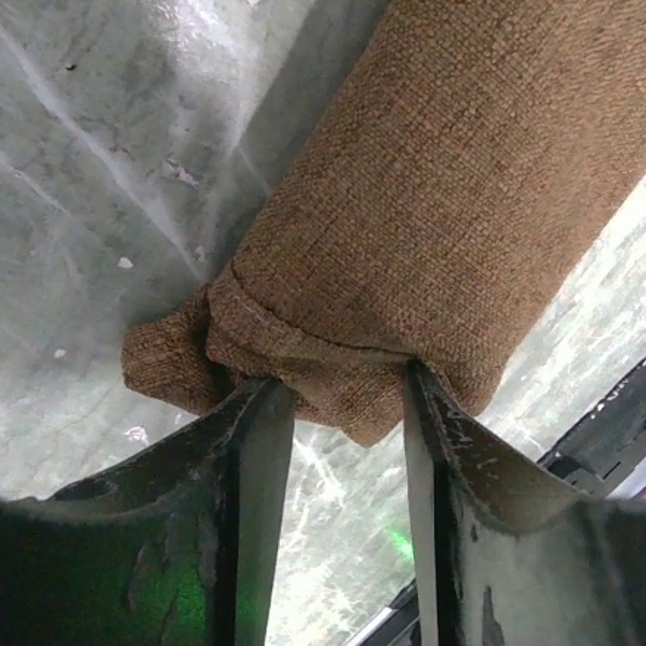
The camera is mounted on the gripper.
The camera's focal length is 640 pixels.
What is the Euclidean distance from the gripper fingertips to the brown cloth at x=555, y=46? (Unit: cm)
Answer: about 8 cm
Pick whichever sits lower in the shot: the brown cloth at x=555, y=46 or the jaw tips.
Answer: the jaw tips
